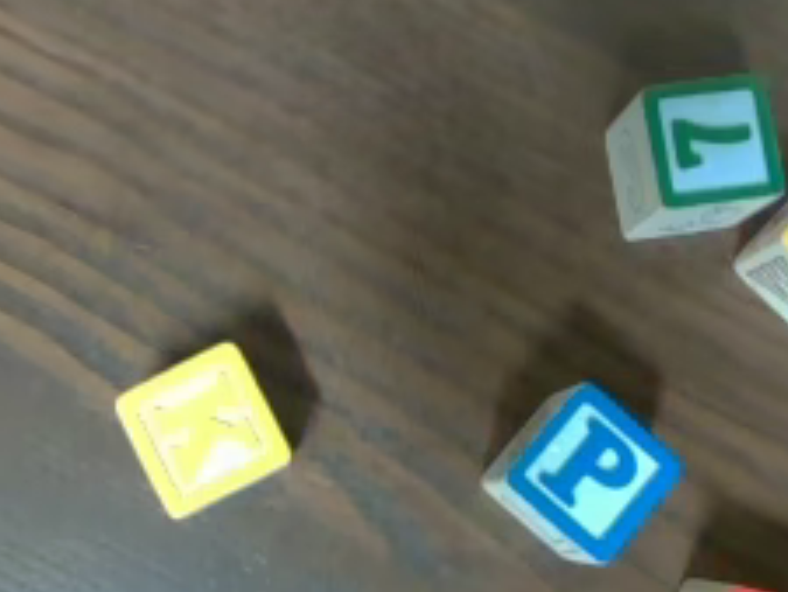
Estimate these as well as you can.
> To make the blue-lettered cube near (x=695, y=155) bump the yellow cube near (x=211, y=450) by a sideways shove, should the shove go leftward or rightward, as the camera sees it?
leftward
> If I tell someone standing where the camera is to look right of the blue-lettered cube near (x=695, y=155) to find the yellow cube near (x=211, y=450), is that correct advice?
no
